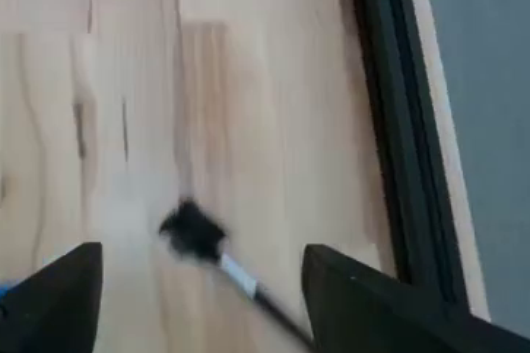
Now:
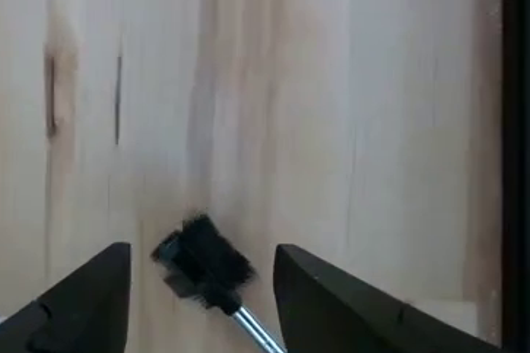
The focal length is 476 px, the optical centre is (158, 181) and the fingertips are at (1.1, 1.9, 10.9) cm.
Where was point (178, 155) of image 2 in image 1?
[169, 163]
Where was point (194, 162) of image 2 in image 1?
[180, 167]
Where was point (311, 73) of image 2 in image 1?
[250, 109]
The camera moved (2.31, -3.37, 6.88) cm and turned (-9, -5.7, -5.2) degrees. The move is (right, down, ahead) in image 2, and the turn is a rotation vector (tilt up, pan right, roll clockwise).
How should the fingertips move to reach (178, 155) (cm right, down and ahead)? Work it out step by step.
Match in image 1: (169, 163)
Lens distortion: small
Corrected for the turn = (169, 163) rotated by (9, 5.7, 5.2) degrees = (222, 90)
Shift in y = 90 - 155 = -65 px
Pixels from centre = 90 - 181 = -91 px
Depth = (focal length * move down - pixels from centre * move ahead) / shift = (476 * (-3.37) - (-91) * 6.88) / (-65) = (-1604.12 - (-626.08)) / (-65) = -978.04 / (-65) = 15.0 cm
Right of the camera = (x - centre x) * depth / focal length = (178 - 158) * 15.0 / 476 = 0.6 cm
Down from the camera = (y - centre y) * depth / focal length = (155 - 181) * 15.0 / 476 = -0.8 cm
From the fingertips = (right, down, depth) - fingertips = (0.6, -0.8, 15.0) - (1.1, 1.9, 10.9) = (-0.5, -2.7, 4.1) cm
Between the fingers? no
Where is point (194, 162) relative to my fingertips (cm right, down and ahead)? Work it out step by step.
Match in image 1: (180, 167)
Lens distortion: small
Corrected for the turn = (180, 167) rotated by (9, 5.7, 5.2) degrees = (233, 95)
Shift in y = 95 - 162 = -67 px
Pixels from centre = 95 - 181 = -86 px
Depth = (focal length * move down - pixels from centre * move ahead) / shift = (476 * (-3.37) - (-86) * 6.88) / (-67) = (-1604.12 - (-591.68)) / (-67) = -1012.44 / (-67) = 15.1 cm
Right of the camera = (x - centre x) * depth / focal length = (194 - 158) * 15.1 / 476 = 1.1 cm
Down from the camera = (y - centre y) * depth / focal length = (162 - 181) * 15.1 / 476 = -0.6 cm
From the fingertips = (right, down, depth) - fingertips = (1.1, -0.6, 15.1) - (1.1, 1.9, 10.9) = (0.0, -2.5, 4.2) cm
Between the fingers? no
